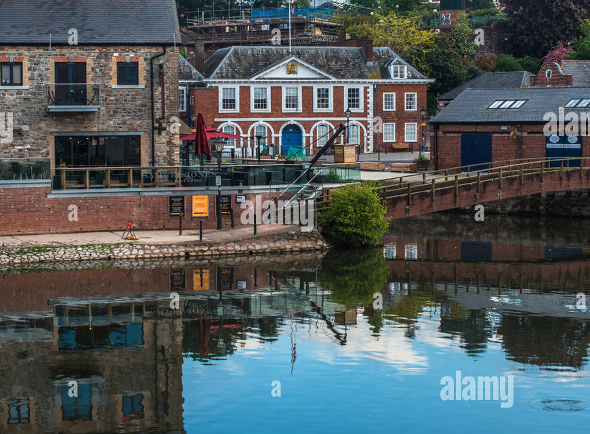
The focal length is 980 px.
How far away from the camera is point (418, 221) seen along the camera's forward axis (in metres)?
48.2

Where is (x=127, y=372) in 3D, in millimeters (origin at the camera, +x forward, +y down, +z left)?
(21302, 3400, 3666)

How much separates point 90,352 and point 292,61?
44627 mm

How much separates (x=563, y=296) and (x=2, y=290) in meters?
16.8

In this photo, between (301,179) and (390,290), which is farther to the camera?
(301,179)

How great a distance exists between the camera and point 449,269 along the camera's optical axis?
113 feet

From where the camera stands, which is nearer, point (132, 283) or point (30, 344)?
point (30, 344)

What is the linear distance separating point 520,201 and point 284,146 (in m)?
20.2

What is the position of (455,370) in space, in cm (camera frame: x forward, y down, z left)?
(2109, 330, -345)

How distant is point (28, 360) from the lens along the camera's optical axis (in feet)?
72.4

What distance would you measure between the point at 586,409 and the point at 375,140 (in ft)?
165

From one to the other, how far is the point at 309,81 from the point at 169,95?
26.9 metres

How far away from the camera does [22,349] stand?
2299 cm

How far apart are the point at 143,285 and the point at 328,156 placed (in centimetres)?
2963

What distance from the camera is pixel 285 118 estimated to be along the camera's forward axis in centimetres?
6559

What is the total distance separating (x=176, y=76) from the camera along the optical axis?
39.8 meters

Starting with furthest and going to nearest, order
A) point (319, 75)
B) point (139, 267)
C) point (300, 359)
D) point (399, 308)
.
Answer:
point (319, 75), point (139, 267), point (399, 308), point (300, 359)

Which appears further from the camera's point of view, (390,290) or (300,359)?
(390,290)

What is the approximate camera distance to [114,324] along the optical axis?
2563cm

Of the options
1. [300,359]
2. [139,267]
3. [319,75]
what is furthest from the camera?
[319,75]

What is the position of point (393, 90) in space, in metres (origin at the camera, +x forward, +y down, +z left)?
(67.72, -8.67, -6.77)

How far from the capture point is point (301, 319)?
26518 millimetres

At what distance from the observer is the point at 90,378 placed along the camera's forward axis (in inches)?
814
